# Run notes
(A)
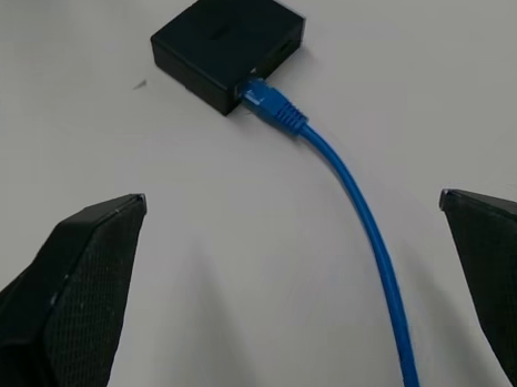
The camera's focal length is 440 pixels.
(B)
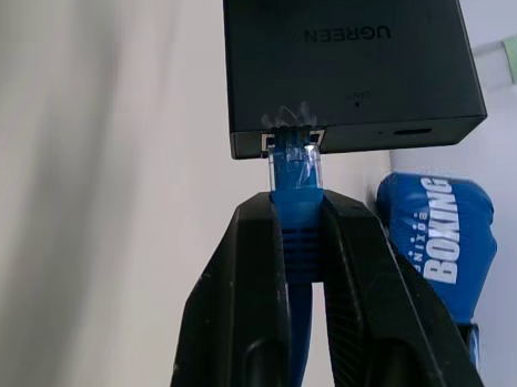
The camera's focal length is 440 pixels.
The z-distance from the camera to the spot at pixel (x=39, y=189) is 0.16 m.
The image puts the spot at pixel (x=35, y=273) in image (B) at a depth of 0.15 m.
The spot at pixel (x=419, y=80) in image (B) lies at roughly 0.10 m from the camera.
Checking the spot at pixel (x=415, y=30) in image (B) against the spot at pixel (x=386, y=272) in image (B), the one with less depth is the spot at pixel (x=386, y=272) in image (B).
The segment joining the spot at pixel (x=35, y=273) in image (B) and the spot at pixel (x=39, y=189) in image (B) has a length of 0.03 m.
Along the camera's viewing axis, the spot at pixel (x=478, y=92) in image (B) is 0.10 m out.
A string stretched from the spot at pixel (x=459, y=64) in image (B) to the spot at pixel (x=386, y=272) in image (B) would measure 0.06 m.
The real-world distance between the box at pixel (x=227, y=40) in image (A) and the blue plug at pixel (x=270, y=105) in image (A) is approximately 0.03 m.
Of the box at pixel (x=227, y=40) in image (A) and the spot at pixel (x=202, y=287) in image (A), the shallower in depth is the spot at pixel (x=202, y=287) in image (A).
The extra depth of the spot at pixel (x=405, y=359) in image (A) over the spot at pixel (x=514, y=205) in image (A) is 0.06 m.
